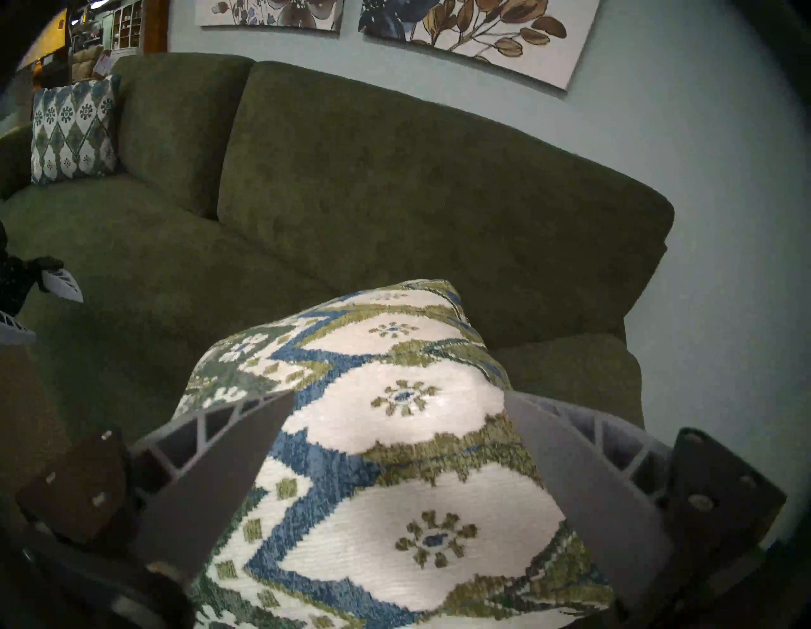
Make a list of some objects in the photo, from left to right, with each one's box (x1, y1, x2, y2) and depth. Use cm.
1. green sofa: [0, 54, 674, 441]; 73.6 cm
2. floral canvas painting: [359, 0, 599, 89]; 60.1 cm

